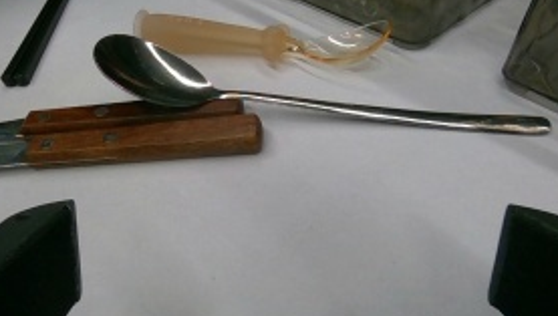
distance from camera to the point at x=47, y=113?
0.186 m

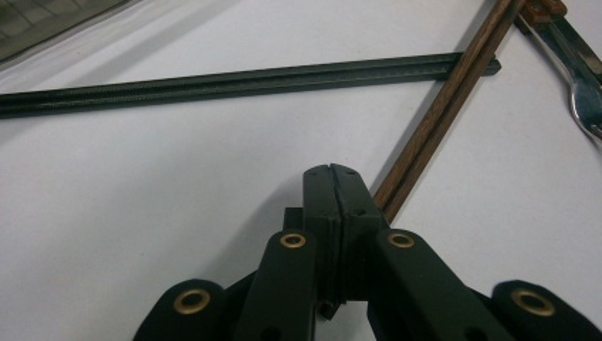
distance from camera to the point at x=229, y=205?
0.111 m

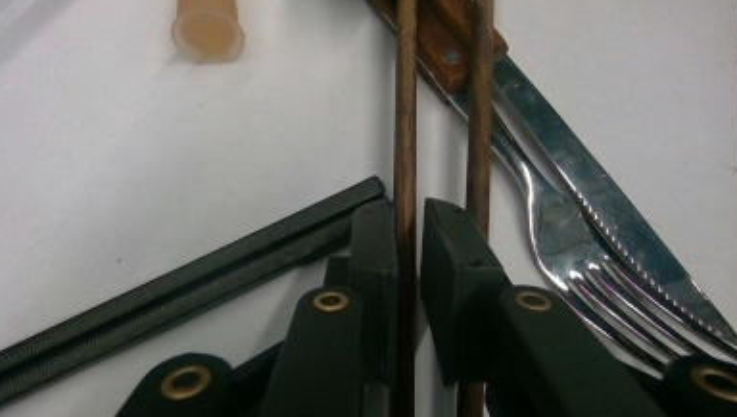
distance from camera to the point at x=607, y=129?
0.142 m

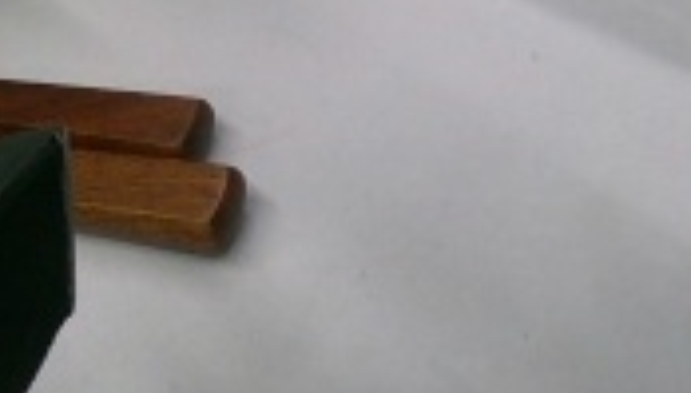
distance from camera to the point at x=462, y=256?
0.156 m

